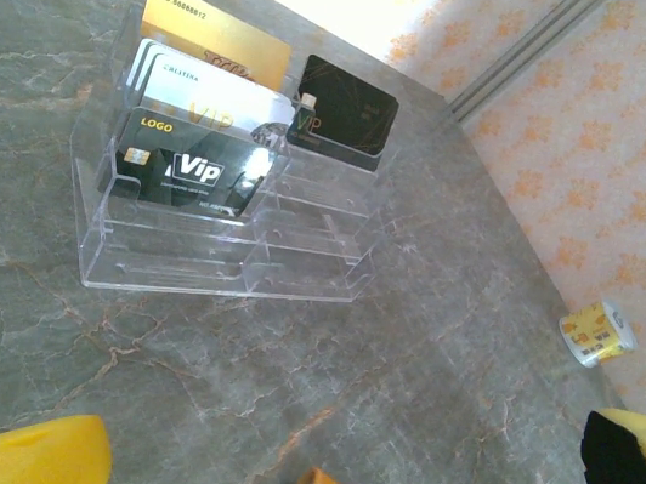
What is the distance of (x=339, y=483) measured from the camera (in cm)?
27.3

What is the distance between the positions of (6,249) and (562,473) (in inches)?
18.81

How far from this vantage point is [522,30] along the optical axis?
0.805 meters

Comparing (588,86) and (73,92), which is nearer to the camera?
(73,92)

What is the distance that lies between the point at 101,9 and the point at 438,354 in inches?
15.43

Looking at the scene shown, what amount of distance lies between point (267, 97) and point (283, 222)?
3.53 inches

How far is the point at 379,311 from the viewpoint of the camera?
0.390m

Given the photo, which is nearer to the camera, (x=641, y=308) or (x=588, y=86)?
(x=641, y=308)

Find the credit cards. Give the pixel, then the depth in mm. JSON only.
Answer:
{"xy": [190, 166], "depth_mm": 264}

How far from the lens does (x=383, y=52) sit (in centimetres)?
75.5

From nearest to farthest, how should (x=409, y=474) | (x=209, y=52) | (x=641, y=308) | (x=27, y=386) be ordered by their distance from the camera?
(x=27, y=386), (x=209, y=52), (x=409, y=474), (x=641, y=308)

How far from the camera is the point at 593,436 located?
3.44 inches

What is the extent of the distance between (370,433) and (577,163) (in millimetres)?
638

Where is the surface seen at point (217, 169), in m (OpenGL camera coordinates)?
(-0.059, 0.041, -0.274)

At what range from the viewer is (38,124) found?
28.3cm

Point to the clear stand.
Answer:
[225,271]

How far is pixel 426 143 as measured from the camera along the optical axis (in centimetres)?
68.7

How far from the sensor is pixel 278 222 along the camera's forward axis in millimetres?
328

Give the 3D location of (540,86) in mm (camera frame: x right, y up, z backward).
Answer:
(375, 267, -813)
